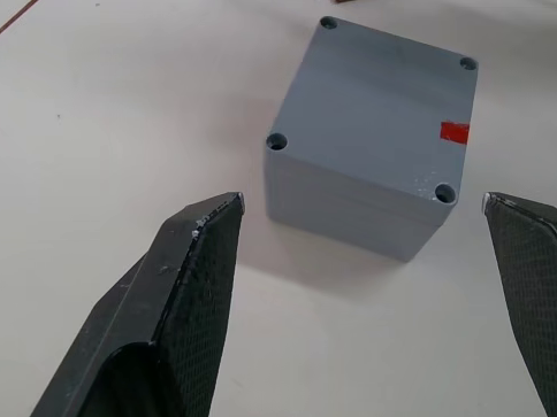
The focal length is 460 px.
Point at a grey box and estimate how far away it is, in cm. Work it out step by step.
Position in the image: (345, 213)
Endpoints: (341, 240), (401, 37)
Span in the image = sqrt((401 - 341)^2 + (240 - 37)^2) = 212 px
True span: about 9.1 cm
Depth = focal length * true span / span in the image = 460 * 9.1 / 212 = 19.7 cm
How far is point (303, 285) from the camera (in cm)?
19.0
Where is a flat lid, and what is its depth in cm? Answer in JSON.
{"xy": [367, 102], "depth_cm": 17.5}
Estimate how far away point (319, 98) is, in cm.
17.4
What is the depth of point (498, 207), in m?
0.092
